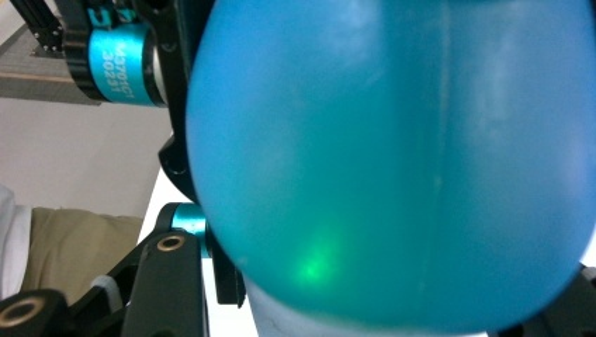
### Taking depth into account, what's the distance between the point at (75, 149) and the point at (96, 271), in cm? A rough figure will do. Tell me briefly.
Just about 90 centimetres.

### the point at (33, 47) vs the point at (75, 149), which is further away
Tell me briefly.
The more distant is the point at (33, 47).

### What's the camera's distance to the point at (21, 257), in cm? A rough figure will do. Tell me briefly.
About 34 centimetres from the camera.

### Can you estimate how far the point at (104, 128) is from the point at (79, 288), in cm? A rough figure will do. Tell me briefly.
Close to 93 centimetres.

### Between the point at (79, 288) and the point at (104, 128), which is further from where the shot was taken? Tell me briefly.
the point at (104, 128)

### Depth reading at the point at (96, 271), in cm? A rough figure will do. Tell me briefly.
The point at (96, 271) sits about 36 centimetres away.

